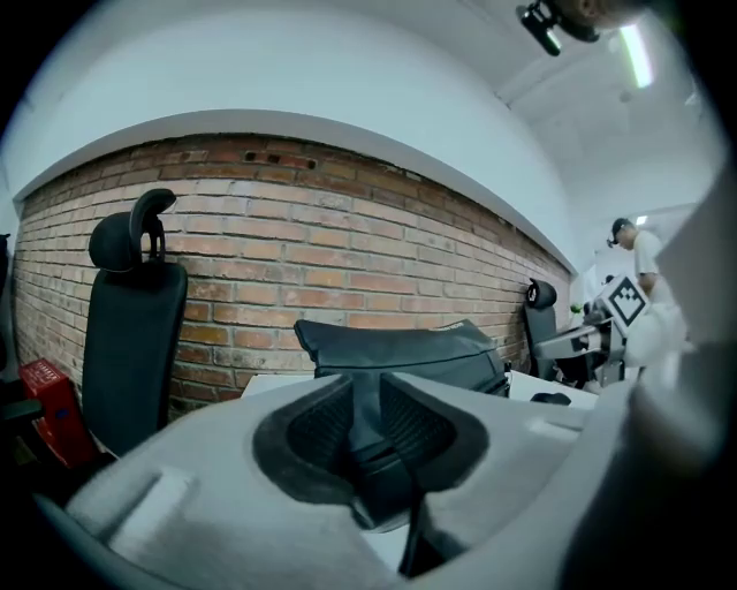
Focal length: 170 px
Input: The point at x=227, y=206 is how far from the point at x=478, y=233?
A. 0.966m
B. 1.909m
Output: A
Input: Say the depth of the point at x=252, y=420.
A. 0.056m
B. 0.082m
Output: A
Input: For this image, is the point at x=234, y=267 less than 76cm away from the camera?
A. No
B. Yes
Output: B
